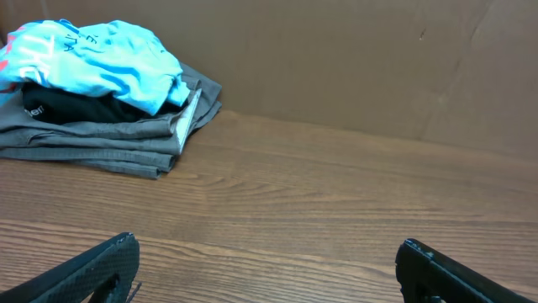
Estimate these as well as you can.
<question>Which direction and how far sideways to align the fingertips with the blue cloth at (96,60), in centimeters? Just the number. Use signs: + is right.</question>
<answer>-24</answer>
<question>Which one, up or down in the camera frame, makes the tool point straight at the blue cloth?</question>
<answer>up</answer>
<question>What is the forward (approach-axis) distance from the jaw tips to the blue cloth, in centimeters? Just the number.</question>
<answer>32</answer>
